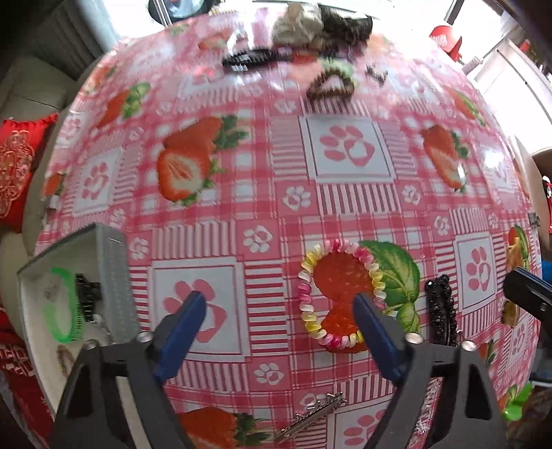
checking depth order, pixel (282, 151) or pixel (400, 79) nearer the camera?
Pixel (282, 151).
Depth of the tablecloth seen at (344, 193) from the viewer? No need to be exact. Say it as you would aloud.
Fifteen centimetres.
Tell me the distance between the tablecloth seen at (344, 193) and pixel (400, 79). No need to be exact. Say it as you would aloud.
Twenty-one centimetres.
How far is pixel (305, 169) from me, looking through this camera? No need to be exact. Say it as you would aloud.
Sixteen centimetres.
